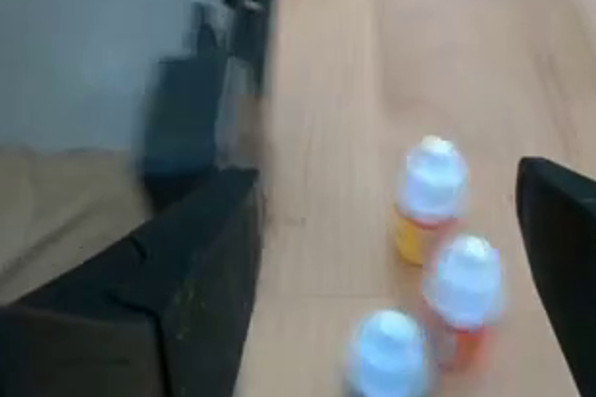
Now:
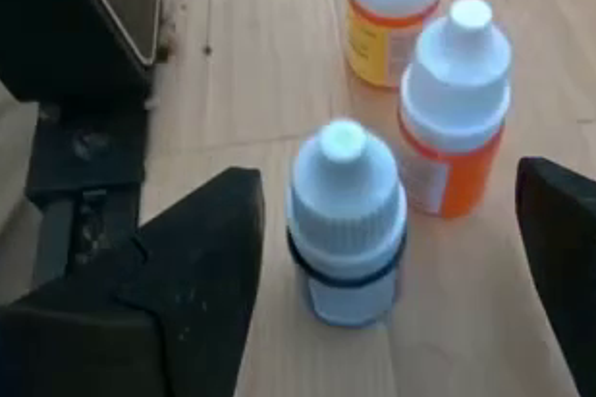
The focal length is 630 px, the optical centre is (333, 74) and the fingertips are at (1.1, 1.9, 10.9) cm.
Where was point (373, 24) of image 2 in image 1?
[410, 223]
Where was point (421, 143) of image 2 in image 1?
[438, 319]
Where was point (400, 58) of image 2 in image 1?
[428, 247]
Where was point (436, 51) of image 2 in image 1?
[451, 266]
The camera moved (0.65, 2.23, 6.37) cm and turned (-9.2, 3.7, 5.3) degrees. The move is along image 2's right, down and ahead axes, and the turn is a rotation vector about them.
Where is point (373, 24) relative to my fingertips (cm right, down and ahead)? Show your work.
In image 1: (410, 223)
Lens distortion: small
Without the rotation = (410, 223) rotated by (9.2, -3.7, -5.3) degrees = (376, 113)
Parallax in y = 113 - 24 = 89 px
Pixels from centre = 113 - 74 = 39 px
Depth = (focal length * move down - pixels from centre * move ahead) / parallax = (630 * 2.23 - 39 * 6.37) / 89 = (1404.9 - 248.43) / 89 = 1156.47 / 89 = 13.0 cm
Right of the camera = (x - centre x) * depth / focal length = (373 - 333) * 13.0 / 630 = 0.8 cm
Down from the camera = (y - centre y) * depth / focal length = (24 - 74) * 13.0 / 630 = -1.0 cm
Offset = (right, down, depth) - fingertips = (0.8, -1.0, 13.0) - (1.1, 1.9, 10.9) = (-0.3, -2.9, 2.1) cm
Between the fingers? no
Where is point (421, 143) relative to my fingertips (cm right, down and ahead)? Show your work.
In image 1: (438, 319)
Lens distortion: small
Without the rotation = (438, 319) rotated by (9.2, -3.7, -5.3) degrees = (409, 199)
Parallax in y = 199 - 143 = 56 px
Pixels from centre = 199 - 74 = 125 px
Depth = (focal length * move down - pixels from centre * move ahead) / parallax = (630 * 2.23 - 125 * 6.37) / 56 = (1404.9 - 796.25) / 56 = 608.65 / 56 = 10.9 cm
Right of the camera = (x - centre x) * depth / focal length = (421 - 333) * 10.9 / 630 = 1.5 cm
Down from the camera = (y - centre y) * depth / focal length = (143 - 74) * 10.9 / 630 = 1.2 cm
Offset = (right, down, depth) - fingertips = (1.5, 1.2, 10.9) - (1.1, 1.9, 10.9) = (0.4, -0.7, 0.0) cm
Between the fingers? yes
